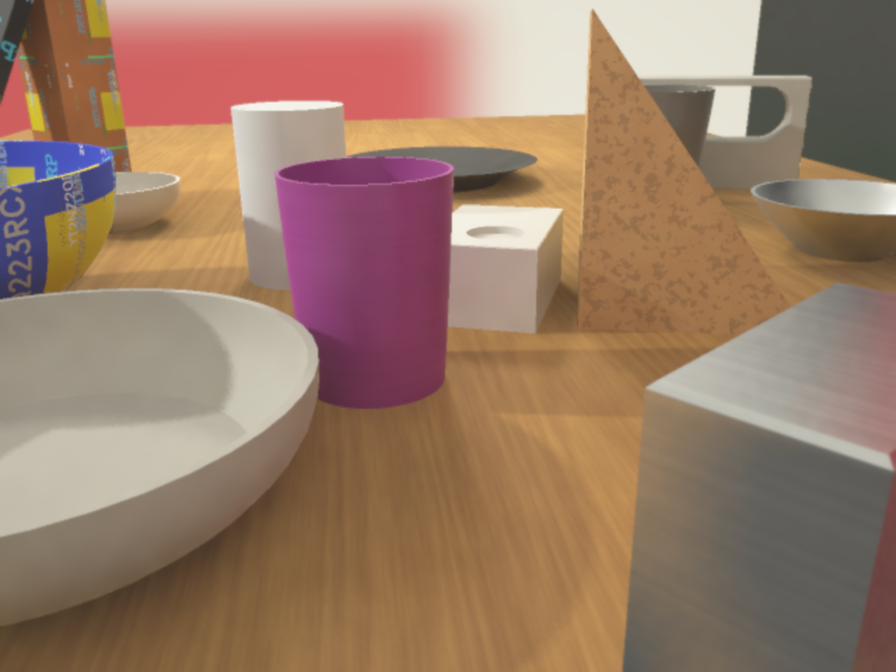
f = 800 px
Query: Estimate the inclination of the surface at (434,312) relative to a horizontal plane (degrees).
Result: 86 degrees.
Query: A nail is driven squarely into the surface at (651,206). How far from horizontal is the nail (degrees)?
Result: 0 degrees.
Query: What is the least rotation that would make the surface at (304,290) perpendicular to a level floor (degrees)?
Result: 3 degrees.
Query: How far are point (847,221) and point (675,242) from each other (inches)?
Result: 5 in.
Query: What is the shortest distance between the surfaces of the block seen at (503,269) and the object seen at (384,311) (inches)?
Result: 1 in.
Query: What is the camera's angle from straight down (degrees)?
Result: 69 degrees.
